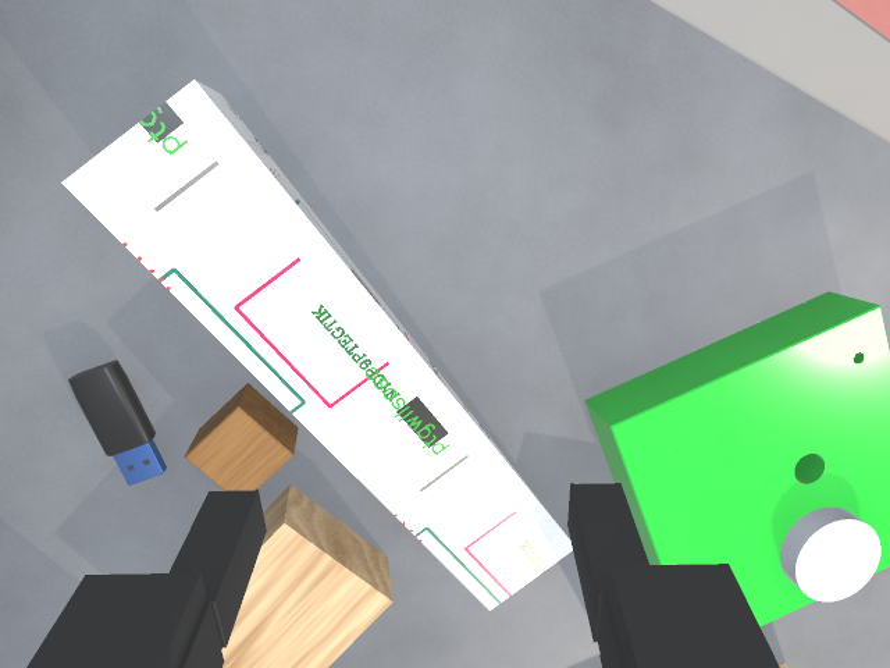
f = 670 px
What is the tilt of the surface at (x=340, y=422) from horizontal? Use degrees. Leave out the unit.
11
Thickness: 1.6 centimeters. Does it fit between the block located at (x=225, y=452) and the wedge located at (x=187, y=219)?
no
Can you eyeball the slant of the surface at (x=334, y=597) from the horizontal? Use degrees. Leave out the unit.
0
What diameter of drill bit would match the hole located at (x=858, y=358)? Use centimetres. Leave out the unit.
0.4
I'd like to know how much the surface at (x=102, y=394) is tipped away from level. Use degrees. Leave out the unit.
0
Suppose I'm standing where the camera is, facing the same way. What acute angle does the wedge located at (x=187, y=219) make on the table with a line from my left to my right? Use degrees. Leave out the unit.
54
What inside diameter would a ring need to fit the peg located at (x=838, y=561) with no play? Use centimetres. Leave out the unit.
3.3
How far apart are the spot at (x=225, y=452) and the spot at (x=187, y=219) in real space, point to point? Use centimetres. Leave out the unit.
7.1
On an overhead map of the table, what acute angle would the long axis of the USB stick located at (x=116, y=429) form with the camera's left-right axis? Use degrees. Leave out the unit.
72
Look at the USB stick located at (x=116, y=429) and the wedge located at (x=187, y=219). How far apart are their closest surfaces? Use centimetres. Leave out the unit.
3.6
